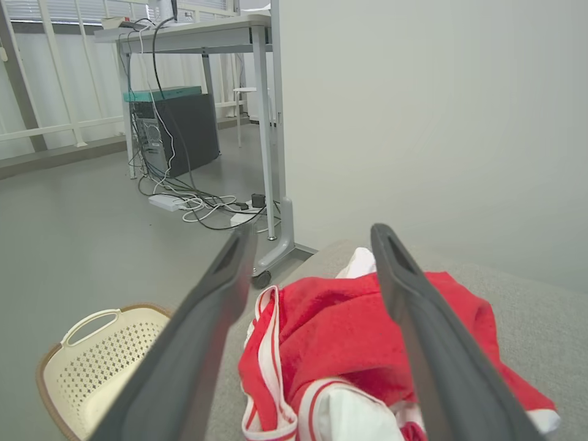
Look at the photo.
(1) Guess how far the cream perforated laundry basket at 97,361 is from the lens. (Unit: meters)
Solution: It's about 0.687 m away.
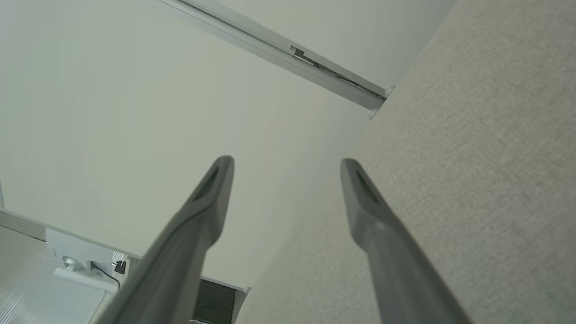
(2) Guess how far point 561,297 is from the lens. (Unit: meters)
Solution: It's about 0.122 m away.
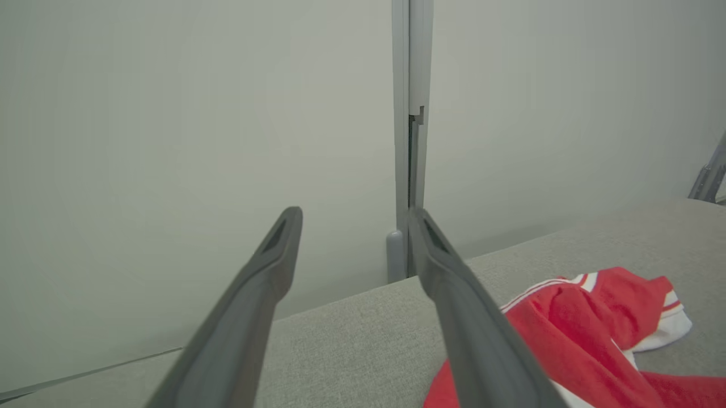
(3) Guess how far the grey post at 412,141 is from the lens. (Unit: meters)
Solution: It's about 0.523 m away.
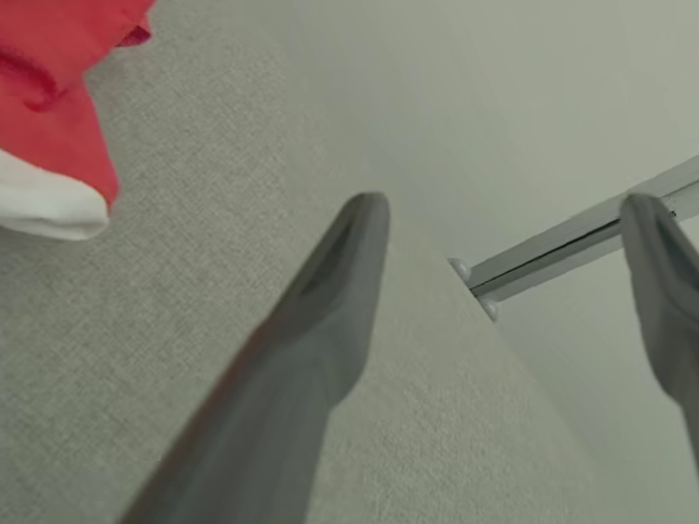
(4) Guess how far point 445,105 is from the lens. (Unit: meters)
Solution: It's about 0.688 m away.
